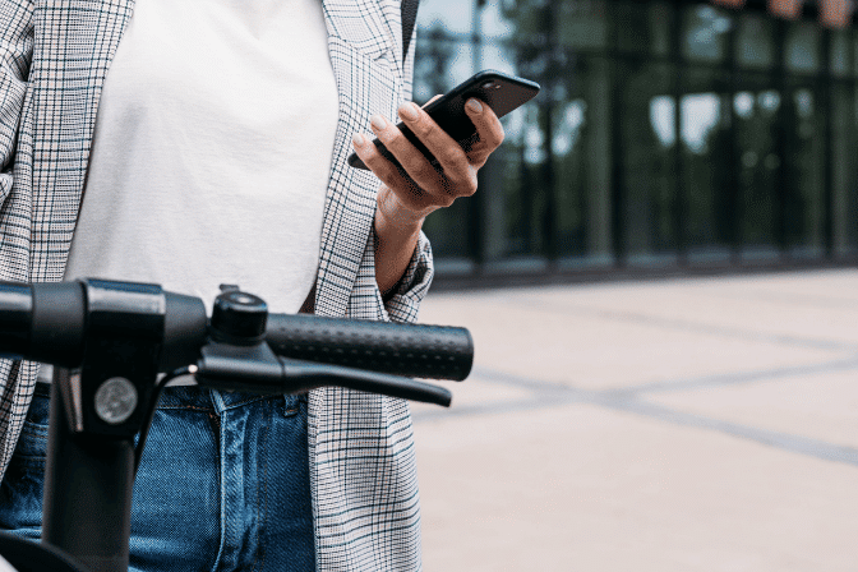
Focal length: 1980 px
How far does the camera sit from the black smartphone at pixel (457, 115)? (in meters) The depth is 1.40 m.
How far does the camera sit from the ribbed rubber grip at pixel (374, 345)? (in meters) The depth is 1.22 m.
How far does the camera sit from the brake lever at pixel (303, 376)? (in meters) The depth is 1.17 m.
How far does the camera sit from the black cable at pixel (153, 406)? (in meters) The depth is 1.18 m.
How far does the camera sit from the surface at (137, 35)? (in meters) The depth is 1.55 m.
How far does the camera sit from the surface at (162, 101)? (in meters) The depth is 1.54 m.
